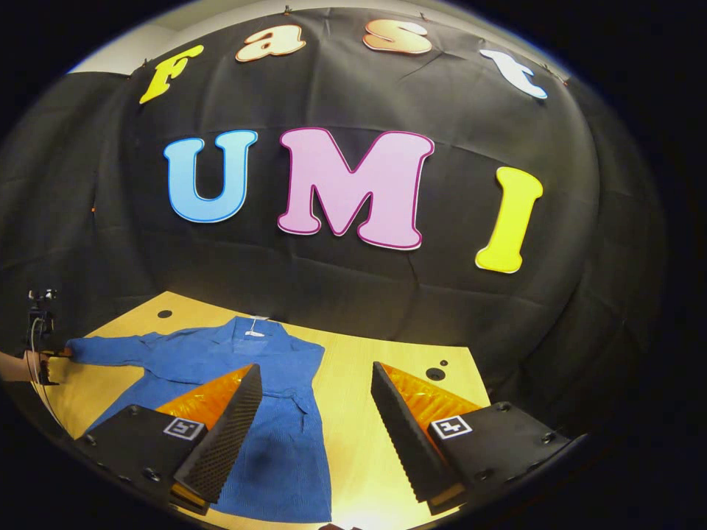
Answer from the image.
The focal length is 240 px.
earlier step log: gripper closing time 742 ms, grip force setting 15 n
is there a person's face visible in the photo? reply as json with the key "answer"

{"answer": "no"}

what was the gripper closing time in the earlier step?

the gripper closing time was 742 ms.

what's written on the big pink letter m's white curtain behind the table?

the curtain behind the table is actually black, and the letters on it spell "fast umi".

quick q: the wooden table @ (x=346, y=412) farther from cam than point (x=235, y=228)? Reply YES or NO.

NO

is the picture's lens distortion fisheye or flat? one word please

fisheye

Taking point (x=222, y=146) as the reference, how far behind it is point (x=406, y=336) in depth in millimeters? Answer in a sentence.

Along the optical axis, point (x=406, y=336) is offset behind point (x=222, y=146) by 176mm.

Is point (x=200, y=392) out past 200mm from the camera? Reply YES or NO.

NO

